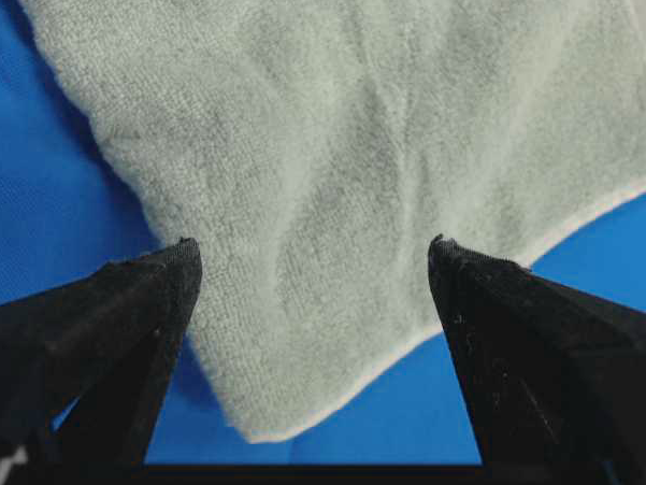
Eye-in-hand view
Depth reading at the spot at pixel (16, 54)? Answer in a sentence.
That's 263 millimeters.
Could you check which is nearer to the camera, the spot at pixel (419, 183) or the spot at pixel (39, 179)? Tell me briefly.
Looks like the spot at pixel (39, 179).
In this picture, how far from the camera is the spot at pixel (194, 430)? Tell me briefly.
Roughly 268 millimeters.
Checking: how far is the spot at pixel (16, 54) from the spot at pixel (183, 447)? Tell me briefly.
About 167 millimeters, straight-line.
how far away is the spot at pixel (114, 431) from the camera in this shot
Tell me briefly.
Close to 126 millimeters.
